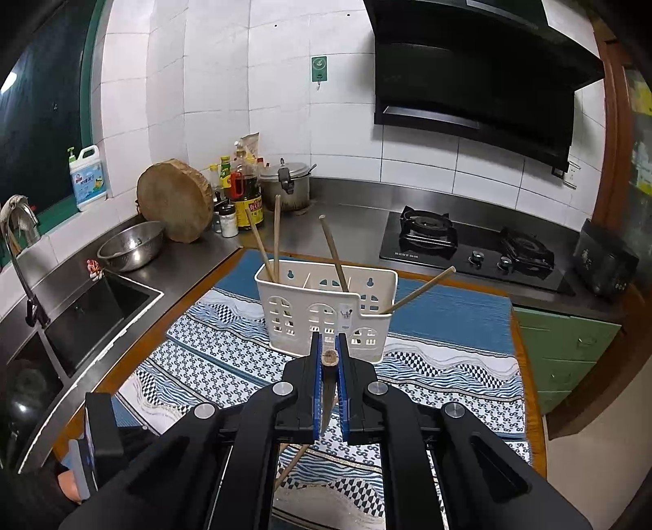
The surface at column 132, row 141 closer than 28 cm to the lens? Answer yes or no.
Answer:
no
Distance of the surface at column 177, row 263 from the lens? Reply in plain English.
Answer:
The surface at column 177, row 263 is at a depth of 69.9 cm.
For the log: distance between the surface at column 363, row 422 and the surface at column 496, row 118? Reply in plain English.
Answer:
The straight-line distance between the surface at column 363, row 422 and the surface at column 496, row 118 is 110.1 cm.
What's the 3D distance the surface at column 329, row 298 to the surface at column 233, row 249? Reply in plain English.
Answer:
distance from the surface at column 329, row 298 to the surface at column 233, row 249 is roughly 54.8 cm
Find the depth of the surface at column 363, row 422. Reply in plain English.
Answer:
The surface at column 363, row 422 is at a depth of 6.5 cm.
